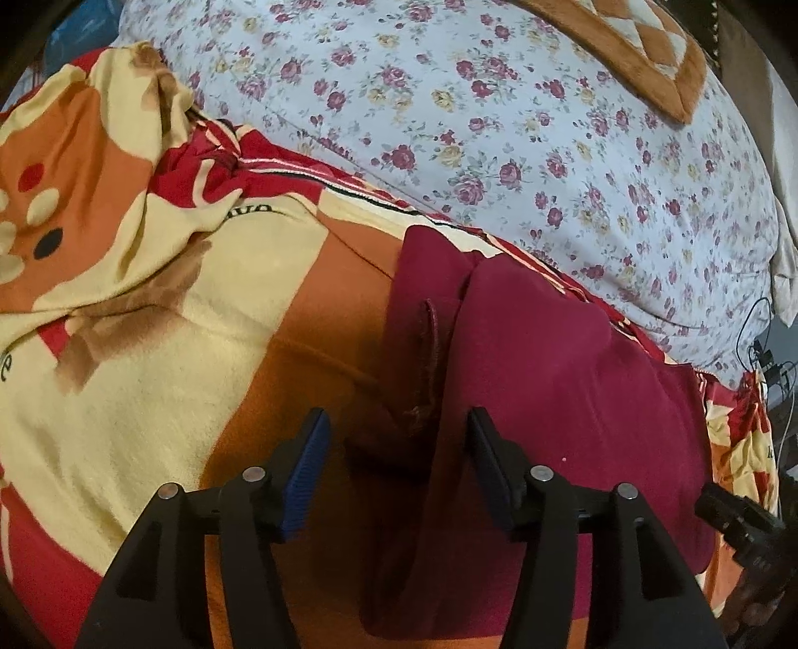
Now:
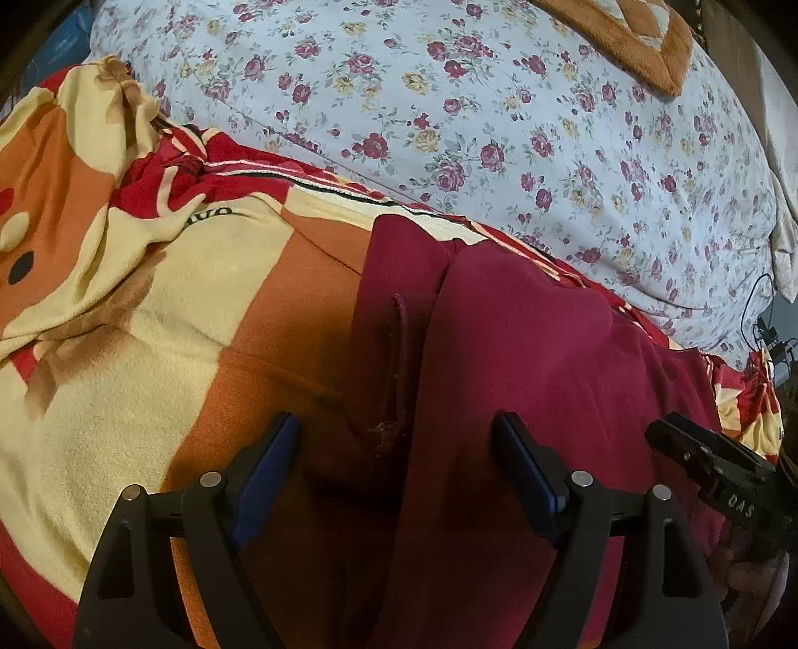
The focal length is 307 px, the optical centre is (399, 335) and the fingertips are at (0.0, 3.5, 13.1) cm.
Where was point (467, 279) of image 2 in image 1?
[486, 288]
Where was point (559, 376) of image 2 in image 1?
[563, 381]
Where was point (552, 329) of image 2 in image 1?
[558, 337]
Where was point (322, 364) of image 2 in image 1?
[361, 354]
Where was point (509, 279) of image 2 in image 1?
[522, 291]
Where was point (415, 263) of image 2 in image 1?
[441, 271]
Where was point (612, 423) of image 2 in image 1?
[608, 428]
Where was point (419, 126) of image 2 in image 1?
[445, 141]
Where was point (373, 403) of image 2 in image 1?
[407, 390]
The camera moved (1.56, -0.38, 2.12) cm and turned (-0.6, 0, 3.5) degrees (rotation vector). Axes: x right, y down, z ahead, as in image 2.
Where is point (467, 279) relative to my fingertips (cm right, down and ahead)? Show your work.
In image 1: (486, 288)
Lens distortion: too large to triangulate
Depth by eye ≈ 15.0 cm
Right of the camera = (x − centre x) × depth / focal length = (467 − 399) × 15.0 / 307 = 3.3 cm
Down from the camera = (y − centre y) × depth / focal length = (279 − 335) × 15.0 / 307 = -2.7 cm
Offset = (right, down, depth) − fingertips = (3.3, -2.7, 15.0) − (0.0, 3.5, 13.1) = (3.3, -6.2, 1.9) cm
Would closing now pinch that exact spot? no
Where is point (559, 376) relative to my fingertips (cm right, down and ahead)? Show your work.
In image 1: (563, 381)
Lens distortion: too large to triangulate
Depth by eye ≈ 14.7 cm
Right of the camera ≈ 8.5 cm
Down from the camera ≈ 2.2 cm
Offset = (right, down, depth) − fingertips = (8.5, 2.2, 14.7) − (0.0, 3.5, 13.1) = (8.5, -1.3, 1.6) cm
Would closing now pinch that exact spot? no
